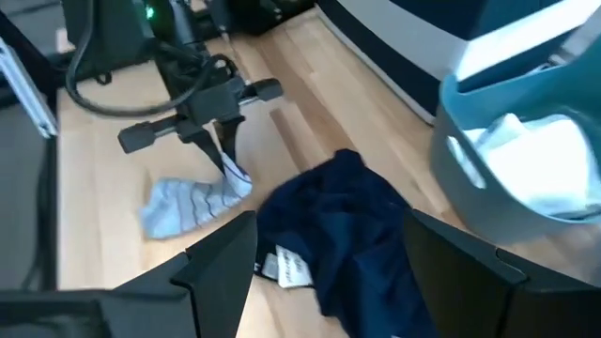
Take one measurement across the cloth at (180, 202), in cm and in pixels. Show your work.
Physical span ≈ 14.1 cm
Edges: (142, 219), (247, 174)
Apparent span = √((247 - 142)² + (219 - 174)²) = 114 px
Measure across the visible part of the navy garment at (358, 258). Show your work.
Physical span ≈ 12.8 cm
Edges: (318, 300), (406, 210)
Apparent span = √((406 - 318)² + (300 - 210)²) = 126 px
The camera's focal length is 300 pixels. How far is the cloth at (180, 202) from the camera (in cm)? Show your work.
Depth = focal length · physical span / apparent span = 300 · 14.1 / 114 = 37.1 cm
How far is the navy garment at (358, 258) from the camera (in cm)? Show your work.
Depth = focal length · physical span / apparent span = 300 · 12.8 / 126 = 30.5 cm
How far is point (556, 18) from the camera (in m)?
0.333
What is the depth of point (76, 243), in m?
0.377
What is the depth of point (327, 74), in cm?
50.9
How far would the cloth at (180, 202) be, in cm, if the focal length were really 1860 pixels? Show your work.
Depth = focal length · physical span / apparent span = 1860 · 14.1 / 114 = 230.1 cm
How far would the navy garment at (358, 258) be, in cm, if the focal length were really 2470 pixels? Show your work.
Depth = focal length · physical span / apparent span = 2470 · 12.8 / 126 = 250.9 cm
